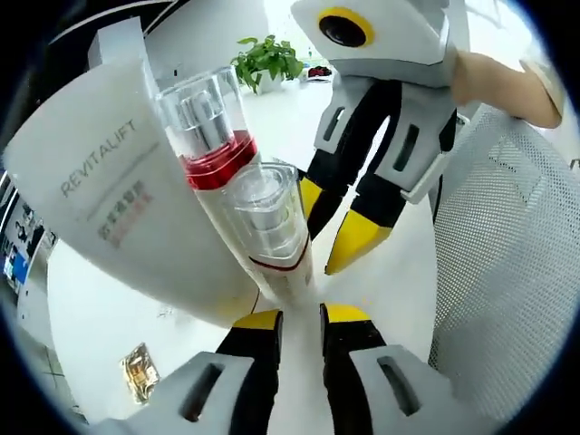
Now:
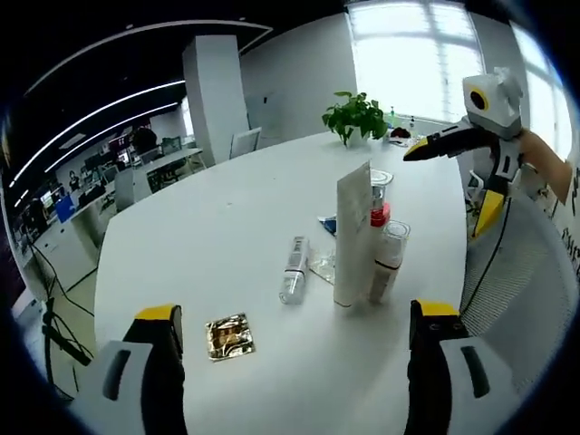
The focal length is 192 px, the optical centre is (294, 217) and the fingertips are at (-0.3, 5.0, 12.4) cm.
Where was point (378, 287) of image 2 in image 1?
[280, 291]
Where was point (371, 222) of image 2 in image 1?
[191, 181]
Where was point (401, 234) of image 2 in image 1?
[270, 198]
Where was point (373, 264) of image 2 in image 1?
[250, 260]
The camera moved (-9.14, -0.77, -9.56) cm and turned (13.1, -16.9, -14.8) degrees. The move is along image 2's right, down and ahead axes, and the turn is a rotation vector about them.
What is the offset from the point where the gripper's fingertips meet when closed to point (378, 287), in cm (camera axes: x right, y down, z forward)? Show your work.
In image 1: (280, 291)
Lens distortion: too large to triangulate
Estimated depth ~ 20.2 cm
Right of the camera ~ 10.0 cm
Down from the camera ~ 8.4 cm
Offset = (right, down, depth) - fingertips = (10.0, 8.4, 20.2) - (-0.3, 5.0, 12.4) = (10.3, 3.4, 7.8) cm
Between the fingers? no
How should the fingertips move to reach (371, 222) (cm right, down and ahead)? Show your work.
In image 1: (191, 181)
Lens distortion: noticeable, but triangulation still works here
With the camera's turn undone = (191, 181) rotated by (-13.1, 16.9, 14.8) degrees = (262, 211)
Shift in x = 262 - 371 = -109 px
Pixels from centre = 262 - 294 = -32 px
Depth = (focal length * move right - pixels from centre * move ahead) / shift = (192 * (-9.14) - (-32) * (-9.56)) / (-109) = (-1754.88 - 305.92) / (-109) = -2060.8 / (-109) = 18.9 cm
Right of the camera ~ 8.0 cm
Down from the camera ~ 0.6 cm
Offset = (right, down, depth) - fingertips = (8.0, 0.6, 18.9) - (-0.3, 5.0, 12.4) = (8.3, -4.4, 6.5) cm
Between the fingers? no
